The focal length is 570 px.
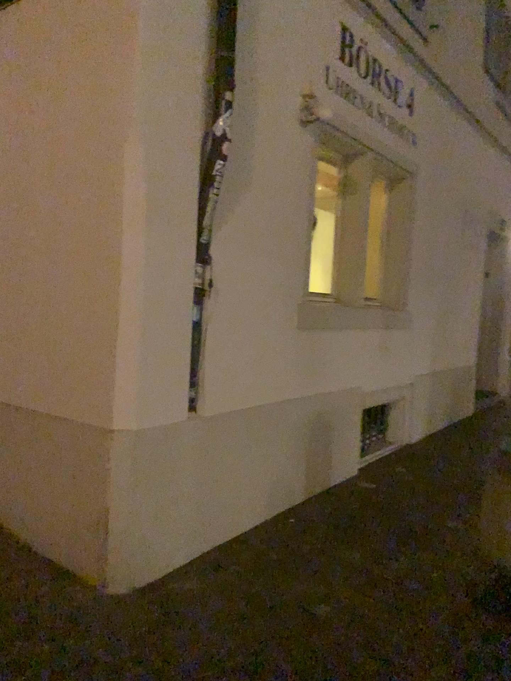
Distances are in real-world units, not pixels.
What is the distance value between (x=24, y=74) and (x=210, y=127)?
43.0 inches

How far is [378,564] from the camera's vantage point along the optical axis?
3.13 m

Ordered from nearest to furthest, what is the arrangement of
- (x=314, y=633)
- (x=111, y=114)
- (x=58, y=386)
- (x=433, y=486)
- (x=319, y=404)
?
(x=314, y=633), (x=111, y=114), (x=58, y=386), (x=319, y=404), (x=433, y=486)

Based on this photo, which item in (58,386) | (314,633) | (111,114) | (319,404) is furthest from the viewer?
(319,404)

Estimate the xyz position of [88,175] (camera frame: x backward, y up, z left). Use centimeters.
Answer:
(-274, 76, 81)

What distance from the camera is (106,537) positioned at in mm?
2646

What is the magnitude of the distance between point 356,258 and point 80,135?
2472 mm

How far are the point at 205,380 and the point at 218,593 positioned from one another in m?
1.05

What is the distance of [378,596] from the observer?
9.18ft

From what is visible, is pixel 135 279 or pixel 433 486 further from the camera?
pixel 433 486

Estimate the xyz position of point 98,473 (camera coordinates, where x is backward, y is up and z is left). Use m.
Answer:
(-2.68, -0.66, 0.74)

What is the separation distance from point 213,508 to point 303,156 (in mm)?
2268

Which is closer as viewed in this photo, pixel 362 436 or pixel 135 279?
pixel 135 279

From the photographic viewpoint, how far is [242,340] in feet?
10.8

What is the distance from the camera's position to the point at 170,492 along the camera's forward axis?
2877 mm

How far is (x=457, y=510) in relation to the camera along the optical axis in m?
4.00

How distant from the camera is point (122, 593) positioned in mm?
2641

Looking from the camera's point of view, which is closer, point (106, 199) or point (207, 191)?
point (106, 199)

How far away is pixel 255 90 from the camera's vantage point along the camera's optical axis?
10.6 ft

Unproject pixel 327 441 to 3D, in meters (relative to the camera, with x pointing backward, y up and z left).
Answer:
(-4.25, -0.81, -0.55)

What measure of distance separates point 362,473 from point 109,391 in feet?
8.81

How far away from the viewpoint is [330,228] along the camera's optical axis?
15.3ft

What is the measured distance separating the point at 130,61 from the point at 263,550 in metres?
2.59
